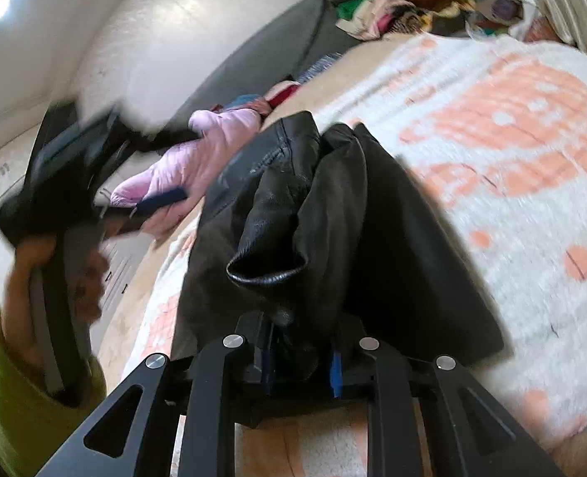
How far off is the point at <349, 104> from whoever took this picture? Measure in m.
0.51 metres.
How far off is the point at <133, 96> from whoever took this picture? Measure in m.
2.02 metres.
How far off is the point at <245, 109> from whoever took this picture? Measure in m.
1.41 metres.
